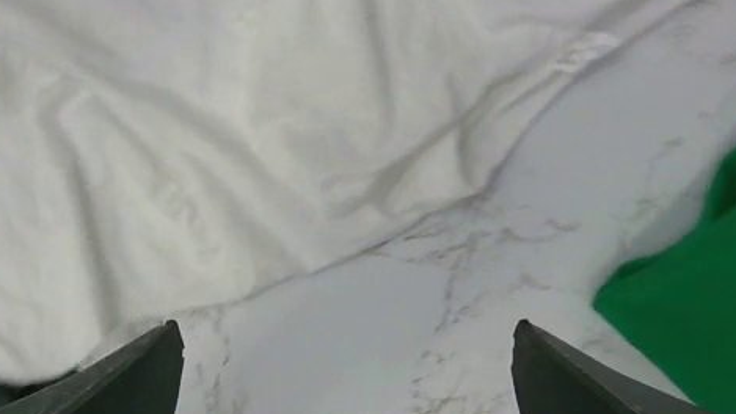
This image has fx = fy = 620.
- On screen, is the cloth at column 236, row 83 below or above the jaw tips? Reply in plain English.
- In the photo, the cloth at column 236, row 83 is above the jaw tips.
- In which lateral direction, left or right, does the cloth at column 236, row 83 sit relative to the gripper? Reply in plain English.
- left
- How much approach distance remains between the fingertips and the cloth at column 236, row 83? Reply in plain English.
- The cloth at column 236, row 83: 19.5 centimetres.
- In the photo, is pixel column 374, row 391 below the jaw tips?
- Yes.
